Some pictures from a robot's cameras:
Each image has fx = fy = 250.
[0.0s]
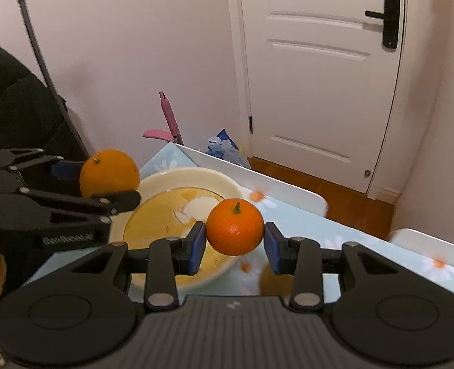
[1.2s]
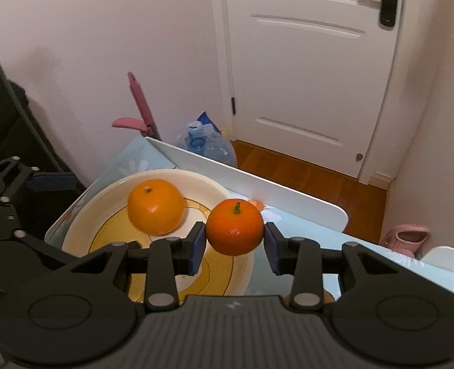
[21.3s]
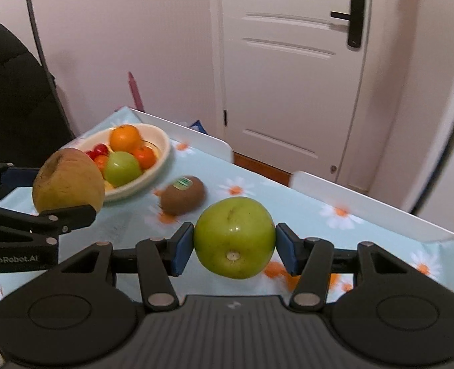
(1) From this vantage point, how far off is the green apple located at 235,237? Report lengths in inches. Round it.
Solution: 5 inches.
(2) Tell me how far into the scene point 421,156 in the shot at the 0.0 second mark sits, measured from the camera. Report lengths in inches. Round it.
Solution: 34 inches.
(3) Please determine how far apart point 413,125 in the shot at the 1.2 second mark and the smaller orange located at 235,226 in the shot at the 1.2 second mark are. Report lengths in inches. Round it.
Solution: 44 inches.
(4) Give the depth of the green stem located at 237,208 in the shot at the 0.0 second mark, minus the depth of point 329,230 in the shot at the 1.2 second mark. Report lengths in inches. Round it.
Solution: -4 inches.
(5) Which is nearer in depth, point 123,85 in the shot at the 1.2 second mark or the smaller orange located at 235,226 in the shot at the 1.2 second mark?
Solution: The smaller orange located at 235,226 in the shot at the 1.2 second mark.
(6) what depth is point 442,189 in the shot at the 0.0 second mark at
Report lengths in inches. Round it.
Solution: 20 inches.
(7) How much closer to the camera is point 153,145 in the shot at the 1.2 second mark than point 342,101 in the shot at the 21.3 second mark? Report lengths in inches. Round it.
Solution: 28 inches.
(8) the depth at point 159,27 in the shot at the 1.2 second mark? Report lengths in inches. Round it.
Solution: 30 inches.
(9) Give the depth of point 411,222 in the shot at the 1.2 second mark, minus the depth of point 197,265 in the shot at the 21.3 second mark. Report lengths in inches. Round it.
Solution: 16 inches.
